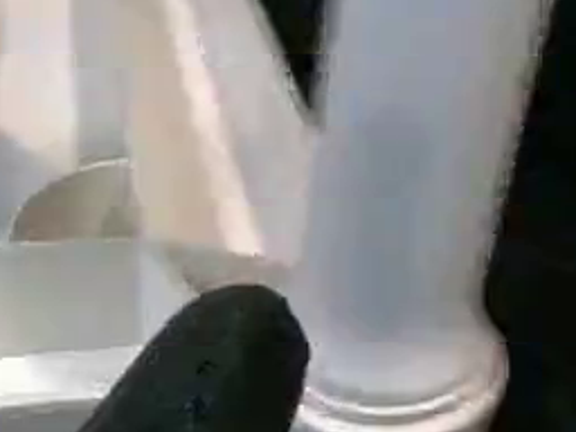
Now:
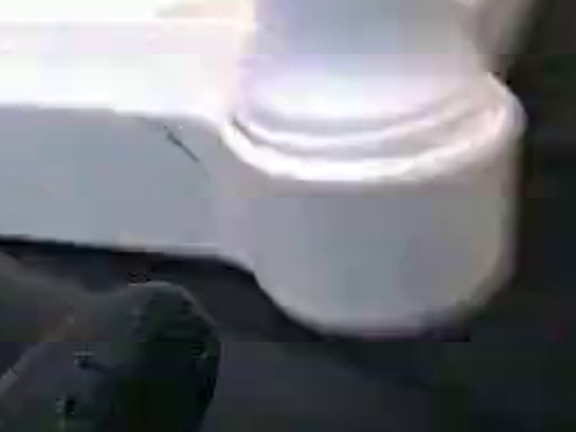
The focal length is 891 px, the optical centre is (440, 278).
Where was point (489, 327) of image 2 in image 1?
moved
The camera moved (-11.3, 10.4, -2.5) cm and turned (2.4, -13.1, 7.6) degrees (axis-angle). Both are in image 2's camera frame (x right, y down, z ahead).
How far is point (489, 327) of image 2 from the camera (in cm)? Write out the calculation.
Match in image 1: it moved, so can't triangulate
Depth by eye: about 13.1 cm
